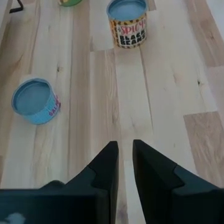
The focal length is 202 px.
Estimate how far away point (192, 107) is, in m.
0.29
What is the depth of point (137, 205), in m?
0.24
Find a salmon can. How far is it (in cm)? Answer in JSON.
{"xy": [35, 102], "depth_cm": 30.7}
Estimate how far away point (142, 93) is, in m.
0.31
